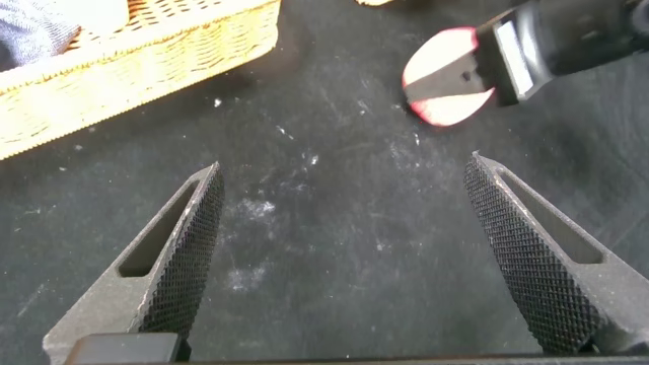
**What is the Euclidean distance between the point at <485, 281> and the point at <101, 113> in mm? Answer in JSON.**
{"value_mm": 327}

**Distance from camera to the point at <101, 113>: does it exceed 100 mm? Answer in JSON.**
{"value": true}

**Which is closer: the point at <485, 281>, the point at <330, 343>? Answer in JSON.**
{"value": "point at <330, 343>"}

**Is the point at <549, 74> less than 400 mm out from the lens? Answer in JSON.**
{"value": true}

